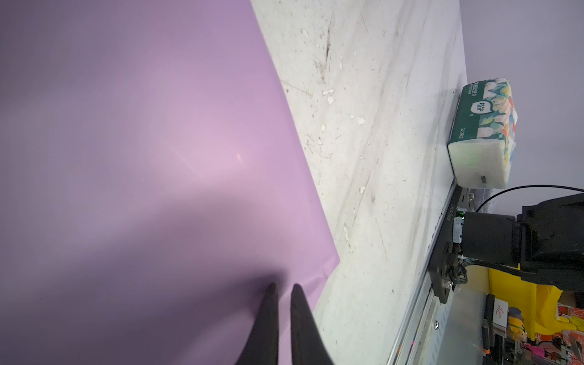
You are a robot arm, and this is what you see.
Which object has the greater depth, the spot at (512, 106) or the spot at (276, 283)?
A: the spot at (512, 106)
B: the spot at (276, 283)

A

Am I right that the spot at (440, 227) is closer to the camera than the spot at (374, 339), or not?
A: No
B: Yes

A

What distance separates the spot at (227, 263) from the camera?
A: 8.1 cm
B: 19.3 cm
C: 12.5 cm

A

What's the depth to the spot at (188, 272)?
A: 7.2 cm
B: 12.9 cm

A

